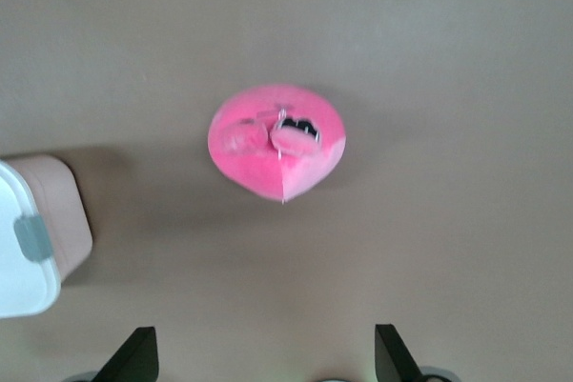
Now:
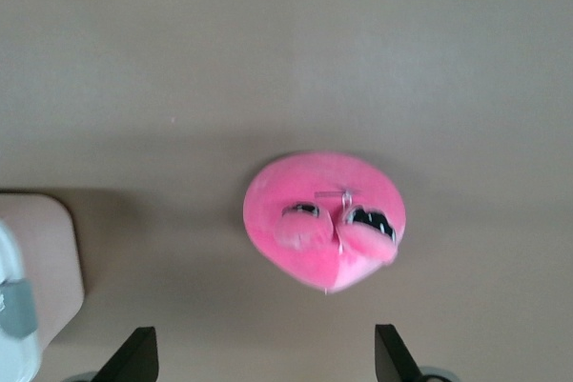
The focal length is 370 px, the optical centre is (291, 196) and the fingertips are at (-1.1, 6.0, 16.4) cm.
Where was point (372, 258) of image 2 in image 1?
[298, 153]
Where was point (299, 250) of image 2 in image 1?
[238, 152]
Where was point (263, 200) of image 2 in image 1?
[219, 127]
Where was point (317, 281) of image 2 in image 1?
[272, 192]
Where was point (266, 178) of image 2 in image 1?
[221, 110]
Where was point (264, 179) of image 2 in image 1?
[220, 112]
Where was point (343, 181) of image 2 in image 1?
[280, 101]
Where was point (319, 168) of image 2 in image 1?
[263, 94]
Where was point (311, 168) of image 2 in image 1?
[256, 95]
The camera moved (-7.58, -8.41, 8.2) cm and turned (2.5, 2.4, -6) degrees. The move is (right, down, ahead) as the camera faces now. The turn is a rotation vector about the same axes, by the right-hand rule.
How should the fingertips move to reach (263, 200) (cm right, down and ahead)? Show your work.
In image 1: (219, 127)
Lens distortion: small
Corrected for the turn = (219, 127) rotated by (-2.5, -2.4, 6) degrees = (210, 135)
Parallax in y = 135 - 200 = -65 px
Pixels from centre = 135 - 196 = -61 px
Depth = (focal length · move down - pixels from centre · move ahead) / parallax = (370 · (-8.41) - (-61) · 8.2) / (-65) = (-3111.7 - (-500.2)) / (-65) = -2611.5 / (-65) = 40.2 cm
Right of the camera = (x - centre x) · depth / focal length = (263 - 291) · 40.2 / 370 = -3.0 cm
Down from the camera = (y - centre y) · depth / focal length = (200 - 196) · 40.2 / 370 = 0.4 cm
From the fingertips = (right, down, depth) - fingertips = (-3.0, 0.4, 40.2) - (-1.1, 6.0, 16.4) = (-1.9, -5.6, 23.8) cm
Between the fingers? no
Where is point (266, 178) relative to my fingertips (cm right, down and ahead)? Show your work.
In image 1: (221, 110)
Lens distortion: small
Corrected for the turn = (221, 110) rotated by (-2.5, -2.4, 6) degrees = (214, 119)
Parallax in y = 119 - 178 = -59 px
Pixels from centre = 119 - 196 = -77 px
Depth = (focal length · move down - pixels from centre · move ahead) / parallax = (370 · (-8.41) - (-77) · 8.2) / (-59) = (-3111.7 - (-631.4)) / (-59) = -2480.3 / (-59) = 42.0 cm
Right of the camera = (x - centre x) · depth / focal length = (266 - 291) · 42.0 / 370 = -2.8 cm
Down from the camera = (y - centre y) · depth / focal length = (178 - 196) · 42.0 / 370 = -2.0 cm
From the fingertips = (right, down, depth) - fingertips = (-2.8, -2.0, 42.0) - (-1.1, 6.0, 16.4) = (-1.7, -8.0, 25.6) cm
Between the fingers? no
